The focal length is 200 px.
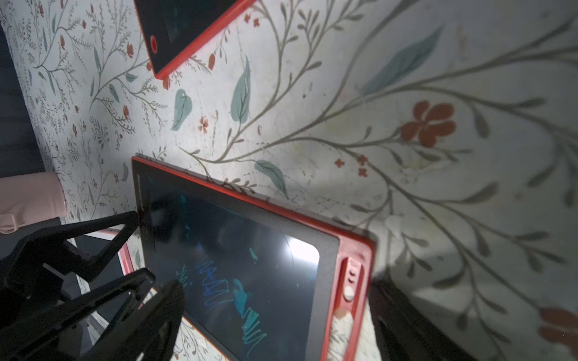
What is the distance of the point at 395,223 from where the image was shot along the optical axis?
0.084m

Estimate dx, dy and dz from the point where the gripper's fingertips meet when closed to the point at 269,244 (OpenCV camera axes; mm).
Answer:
(-7, -12, 29)

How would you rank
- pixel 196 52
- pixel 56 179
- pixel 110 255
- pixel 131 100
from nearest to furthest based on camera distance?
pixel 196 52
pixel 131 100
pixel 110 255
pixel 56 179

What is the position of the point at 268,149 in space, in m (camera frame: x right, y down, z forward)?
(-0.007, -0.014, 0.112)

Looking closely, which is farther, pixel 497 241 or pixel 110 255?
pixel 110 255

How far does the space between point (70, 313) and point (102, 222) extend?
3.76 inches

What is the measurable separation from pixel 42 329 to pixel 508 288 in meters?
0.209

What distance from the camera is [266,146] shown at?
0.369ft

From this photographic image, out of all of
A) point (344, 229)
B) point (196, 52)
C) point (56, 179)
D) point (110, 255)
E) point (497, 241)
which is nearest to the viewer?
point (497, 241)

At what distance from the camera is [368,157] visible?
0.280 feet

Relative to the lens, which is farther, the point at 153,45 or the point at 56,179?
the point at 56,179

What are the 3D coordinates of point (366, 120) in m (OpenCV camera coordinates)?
(0.035, -0.022, 0.083)

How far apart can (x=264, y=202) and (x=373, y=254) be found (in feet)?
0.205

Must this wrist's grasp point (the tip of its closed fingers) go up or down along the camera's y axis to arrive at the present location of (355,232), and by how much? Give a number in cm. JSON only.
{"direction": "up", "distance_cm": 2.6}

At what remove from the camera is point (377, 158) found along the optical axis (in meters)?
0.083

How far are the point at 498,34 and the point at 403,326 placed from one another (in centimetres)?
9.2

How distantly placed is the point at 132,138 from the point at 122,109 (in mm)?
28

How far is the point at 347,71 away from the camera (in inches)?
3.27

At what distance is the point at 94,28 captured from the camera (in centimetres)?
19.4

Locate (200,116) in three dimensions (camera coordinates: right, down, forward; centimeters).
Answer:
(-5.4, -3.8, 13.7)

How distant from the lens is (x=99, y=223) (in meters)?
0.191

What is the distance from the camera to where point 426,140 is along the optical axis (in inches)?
2.89

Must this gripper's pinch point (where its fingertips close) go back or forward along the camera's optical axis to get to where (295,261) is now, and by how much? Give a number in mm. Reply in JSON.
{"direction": "forward", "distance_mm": 21}

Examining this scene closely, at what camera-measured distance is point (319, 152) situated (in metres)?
0.096

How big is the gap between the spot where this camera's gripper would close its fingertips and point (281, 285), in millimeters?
31

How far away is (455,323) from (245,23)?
15.7cm
